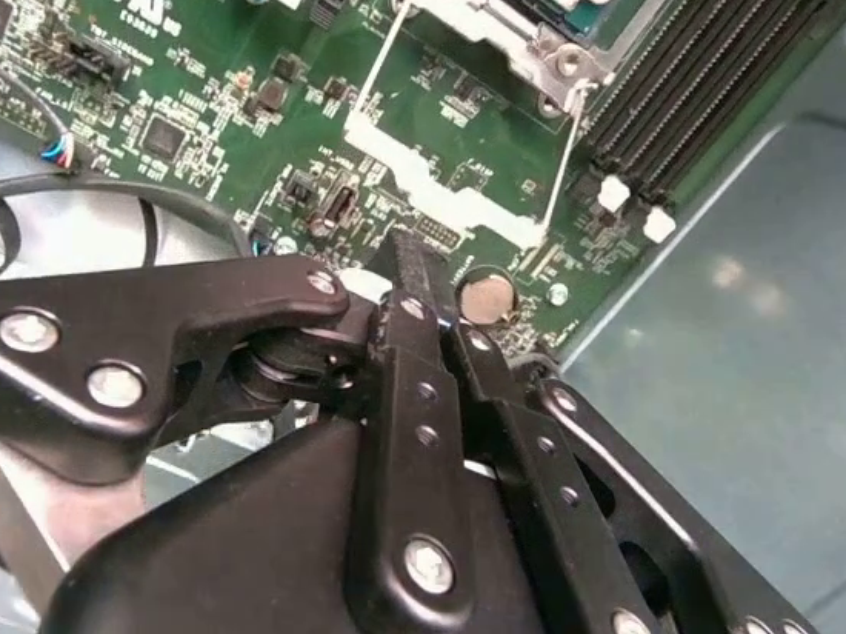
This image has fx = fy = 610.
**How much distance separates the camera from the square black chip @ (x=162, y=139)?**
~198 mm.

